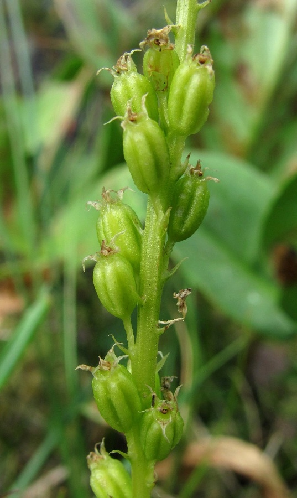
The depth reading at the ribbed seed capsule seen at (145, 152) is 5.4 cm.
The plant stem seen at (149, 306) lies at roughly 5.6 cm from the camera.
